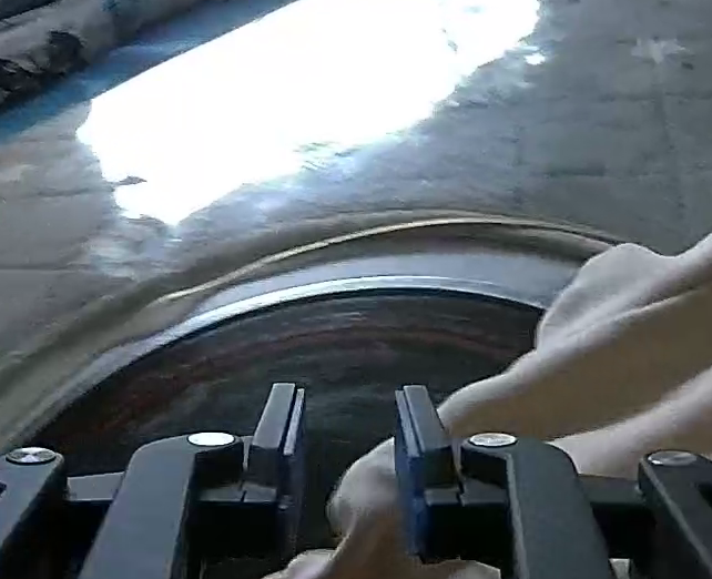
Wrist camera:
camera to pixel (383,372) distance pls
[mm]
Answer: 245
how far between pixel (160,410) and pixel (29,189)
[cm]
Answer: 19.0
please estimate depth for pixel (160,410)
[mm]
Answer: 252
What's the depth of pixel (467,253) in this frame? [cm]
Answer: 27.6
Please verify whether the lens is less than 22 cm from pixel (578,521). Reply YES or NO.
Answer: YES
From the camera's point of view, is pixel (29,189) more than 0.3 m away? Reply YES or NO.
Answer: YES
